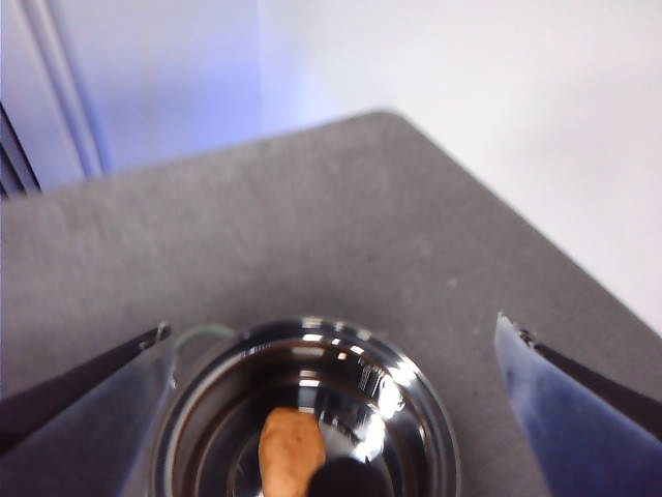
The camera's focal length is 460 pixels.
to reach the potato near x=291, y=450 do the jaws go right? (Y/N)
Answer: N.
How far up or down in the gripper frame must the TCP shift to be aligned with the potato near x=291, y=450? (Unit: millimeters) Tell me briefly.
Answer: Should be 225 mm down.
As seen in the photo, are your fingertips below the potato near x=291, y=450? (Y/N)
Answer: N.
